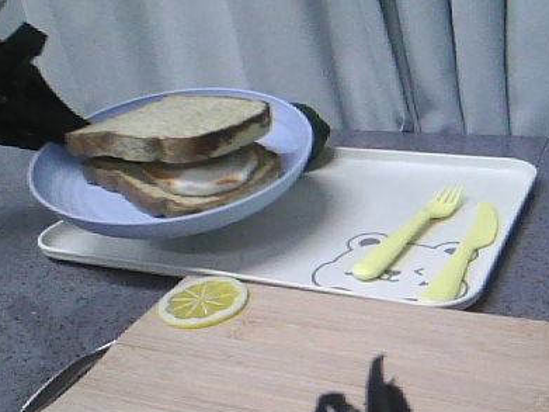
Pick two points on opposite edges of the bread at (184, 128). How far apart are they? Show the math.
True span ≈ 15.1 cm
Edges: (79, 128), (268, 128)
Span in pixels = 268 − 79 = 189 px
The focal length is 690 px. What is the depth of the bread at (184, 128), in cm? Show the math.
Distance from the camera = focal length × true span ÷ span in pixels = 690 × 15.1 ÷ 189 = 55.1 cm
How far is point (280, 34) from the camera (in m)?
0.777
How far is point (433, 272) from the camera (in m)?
0.495
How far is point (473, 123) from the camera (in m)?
0.753
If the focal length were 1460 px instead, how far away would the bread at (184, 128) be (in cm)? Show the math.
Distance from the camera = focal length × true span ÷ span in pixels = 1460 × 15.1 ÷ 189 = 116.6 cm
